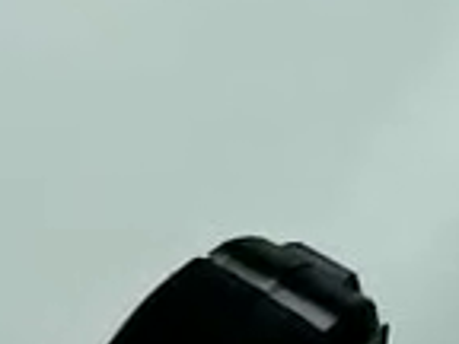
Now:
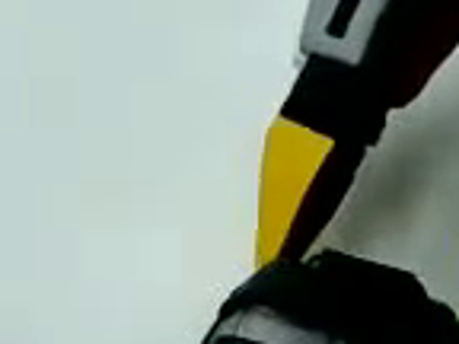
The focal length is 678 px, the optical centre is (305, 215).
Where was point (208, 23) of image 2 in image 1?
[328, 100]
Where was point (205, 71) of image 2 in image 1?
[312, 135]
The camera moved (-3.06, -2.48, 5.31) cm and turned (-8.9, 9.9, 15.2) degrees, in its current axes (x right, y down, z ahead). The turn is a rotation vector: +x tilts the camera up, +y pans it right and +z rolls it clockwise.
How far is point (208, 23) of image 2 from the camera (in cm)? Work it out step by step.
Match in image 1: (328, 100)
Lens distortion: too large to triangulate
Depth ≈ 30.3 cm
